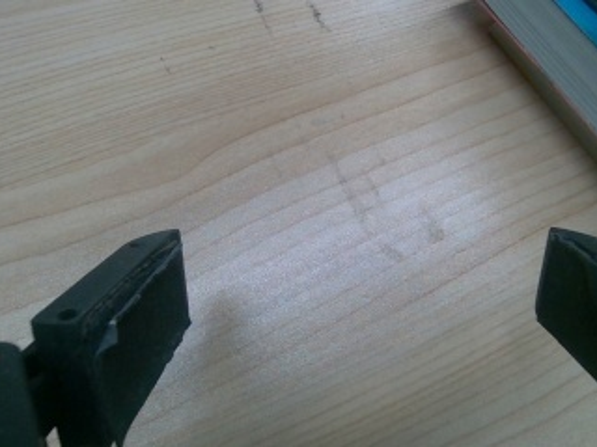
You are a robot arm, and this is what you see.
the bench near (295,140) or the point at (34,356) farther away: the bench near (295,140)
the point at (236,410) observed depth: 11.5 cm
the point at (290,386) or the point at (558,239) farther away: the point at (290,386)
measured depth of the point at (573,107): 13.1 cm
